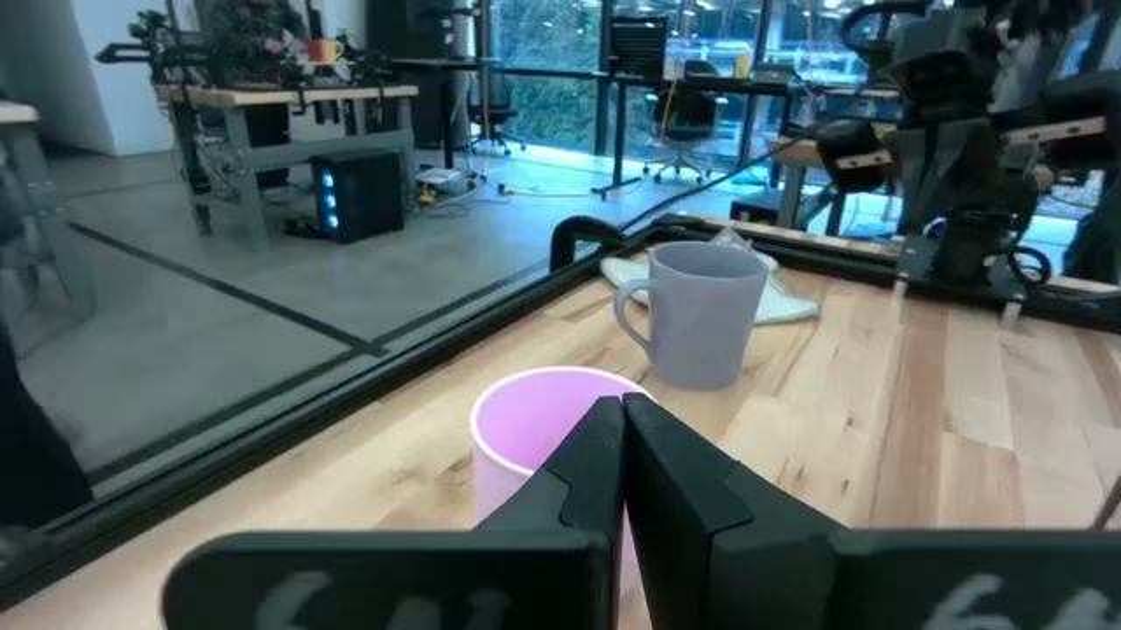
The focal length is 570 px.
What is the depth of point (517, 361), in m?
0.48
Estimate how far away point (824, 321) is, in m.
0.57
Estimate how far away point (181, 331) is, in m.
2.23
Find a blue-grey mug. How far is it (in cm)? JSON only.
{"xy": [706, 280], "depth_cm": 39.7}
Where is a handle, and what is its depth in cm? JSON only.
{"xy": [636, 286], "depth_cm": 43.2}
